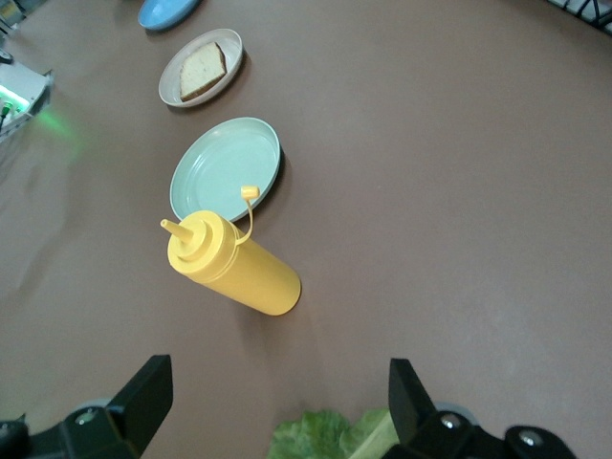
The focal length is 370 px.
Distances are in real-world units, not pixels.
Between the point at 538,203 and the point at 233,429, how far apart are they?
16.07 inches

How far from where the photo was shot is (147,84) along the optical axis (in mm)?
834

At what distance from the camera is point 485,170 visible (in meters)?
0.42

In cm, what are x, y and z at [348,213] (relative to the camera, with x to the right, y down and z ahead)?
(5.1, -2.2, 46.9)

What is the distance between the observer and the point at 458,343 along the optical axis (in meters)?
0.36

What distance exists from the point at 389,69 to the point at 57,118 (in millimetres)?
870

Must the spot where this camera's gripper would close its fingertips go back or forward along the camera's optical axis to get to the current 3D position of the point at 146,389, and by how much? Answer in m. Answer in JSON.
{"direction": "back", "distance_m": 0.038}

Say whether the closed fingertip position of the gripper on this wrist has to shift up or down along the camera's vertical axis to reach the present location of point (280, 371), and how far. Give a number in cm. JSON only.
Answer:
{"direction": "down", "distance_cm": 9.8}

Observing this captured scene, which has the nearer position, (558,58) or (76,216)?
(558,58)

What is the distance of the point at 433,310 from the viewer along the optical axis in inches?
14.87

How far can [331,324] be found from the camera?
41.5 cm

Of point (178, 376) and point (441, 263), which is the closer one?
point (441, 263)

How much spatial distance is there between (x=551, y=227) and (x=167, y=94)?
2.320 ft

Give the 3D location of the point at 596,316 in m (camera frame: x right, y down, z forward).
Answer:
(0.253, 0.075, 0.322)

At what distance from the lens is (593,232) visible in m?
0.35

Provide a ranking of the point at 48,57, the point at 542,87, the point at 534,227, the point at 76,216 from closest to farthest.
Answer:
the point at 534,227 < the point at 542,87 < the point at 76,216 < the point at 48,57

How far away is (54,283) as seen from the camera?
2.139 ft

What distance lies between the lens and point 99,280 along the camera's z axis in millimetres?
606

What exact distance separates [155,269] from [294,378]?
0.29 m

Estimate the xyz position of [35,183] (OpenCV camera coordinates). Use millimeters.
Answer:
(-627, -111, 843)

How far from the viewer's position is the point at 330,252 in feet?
1.50

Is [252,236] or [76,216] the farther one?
[76,216]

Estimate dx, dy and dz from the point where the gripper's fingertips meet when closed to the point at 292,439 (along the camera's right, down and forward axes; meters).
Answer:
(-0.005, 0.148, 0.203)

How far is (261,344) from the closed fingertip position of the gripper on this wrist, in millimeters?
289

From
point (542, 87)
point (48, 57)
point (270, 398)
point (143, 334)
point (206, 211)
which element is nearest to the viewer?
point (206, 211)

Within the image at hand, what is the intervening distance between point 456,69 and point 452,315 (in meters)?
0.34

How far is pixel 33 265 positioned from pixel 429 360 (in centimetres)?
73.2
